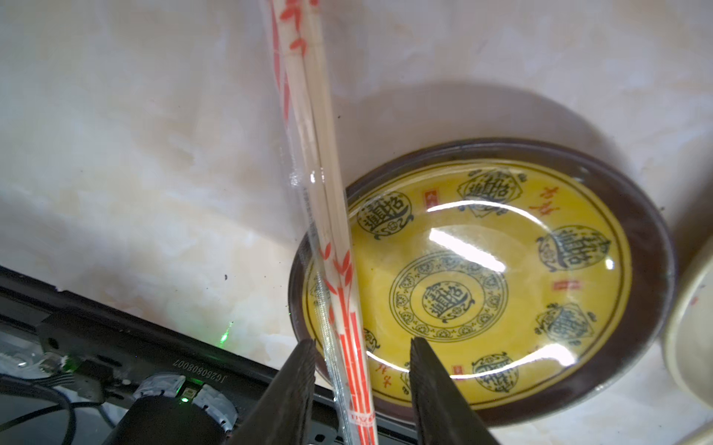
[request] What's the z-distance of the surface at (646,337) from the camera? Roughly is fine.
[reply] Approx. 101 millimetres.
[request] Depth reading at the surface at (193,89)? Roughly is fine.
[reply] Approx. 94 millimetres.
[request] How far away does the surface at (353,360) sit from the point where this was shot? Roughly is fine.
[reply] Approx. 112 millimetres.
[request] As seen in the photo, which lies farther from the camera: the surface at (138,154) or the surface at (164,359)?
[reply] The surface at (164,359).
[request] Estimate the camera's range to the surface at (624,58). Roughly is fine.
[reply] Approx. 77 millimetres.
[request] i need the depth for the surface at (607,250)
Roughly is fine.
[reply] Approx. 96 millimetres.
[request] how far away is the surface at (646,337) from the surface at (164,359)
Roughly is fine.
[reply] Approx. 257 millimetres.
